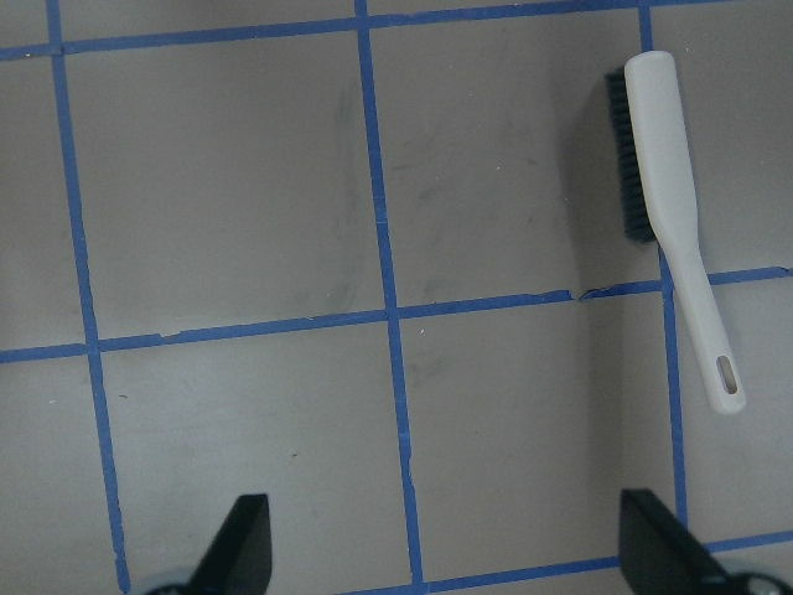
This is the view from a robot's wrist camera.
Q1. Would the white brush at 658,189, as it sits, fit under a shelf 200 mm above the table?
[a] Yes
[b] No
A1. a

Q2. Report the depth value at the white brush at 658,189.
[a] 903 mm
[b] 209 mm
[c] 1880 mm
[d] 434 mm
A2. d

